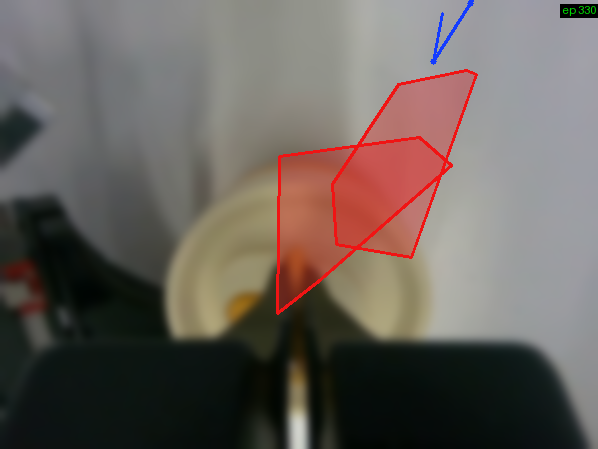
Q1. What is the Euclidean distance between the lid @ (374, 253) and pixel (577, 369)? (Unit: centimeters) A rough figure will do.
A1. 20 cm.

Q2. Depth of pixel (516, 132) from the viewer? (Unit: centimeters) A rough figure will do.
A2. 20 cm.

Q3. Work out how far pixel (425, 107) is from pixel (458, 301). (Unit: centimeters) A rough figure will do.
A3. 12 cm.

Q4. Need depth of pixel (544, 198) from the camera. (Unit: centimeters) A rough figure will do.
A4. 21 cm.

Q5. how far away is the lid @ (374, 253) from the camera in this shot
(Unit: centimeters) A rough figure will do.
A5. 15 cm.

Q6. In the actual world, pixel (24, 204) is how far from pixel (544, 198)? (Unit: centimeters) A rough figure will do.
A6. 26 cm.

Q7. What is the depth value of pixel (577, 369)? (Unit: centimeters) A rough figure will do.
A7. 25 cm.

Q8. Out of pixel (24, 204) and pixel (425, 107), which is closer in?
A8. Pixel (24, 204).

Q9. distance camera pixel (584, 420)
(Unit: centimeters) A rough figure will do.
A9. 26 cm.

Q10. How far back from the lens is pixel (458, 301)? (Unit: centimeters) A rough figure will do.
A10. 23 cm.

